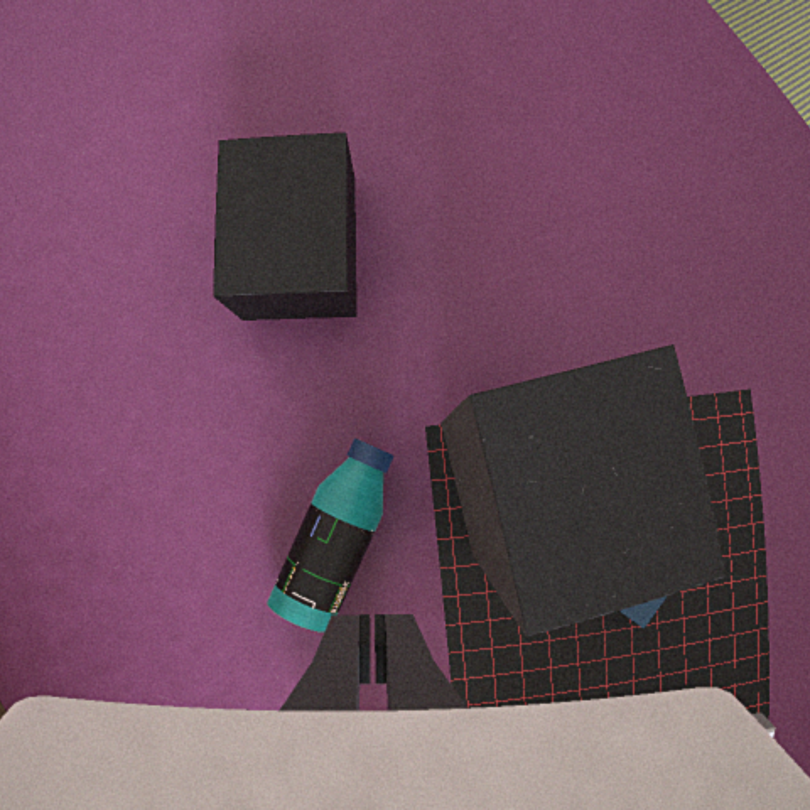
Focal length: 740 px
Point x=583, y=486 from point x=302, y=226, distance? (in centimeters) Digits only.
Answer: 25.9
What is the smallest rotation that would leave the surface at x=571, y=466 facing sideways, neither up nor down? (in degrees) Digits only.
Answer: 90
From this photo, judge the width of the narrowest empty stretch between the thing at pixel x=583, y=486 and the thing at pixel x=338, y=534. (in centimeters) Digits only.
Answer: 3.7
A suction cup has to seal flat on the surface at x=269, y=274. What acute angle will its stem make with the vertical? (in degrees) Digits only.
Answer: 0
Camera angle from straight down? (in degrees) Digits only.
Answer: 4
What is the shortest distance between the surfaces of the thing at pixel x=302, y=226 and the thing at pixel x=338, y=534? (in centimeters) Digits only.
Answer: 8.8
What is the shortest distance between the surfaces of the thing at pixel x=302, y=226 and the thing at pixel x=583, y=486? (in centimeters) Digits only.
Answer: 9.8
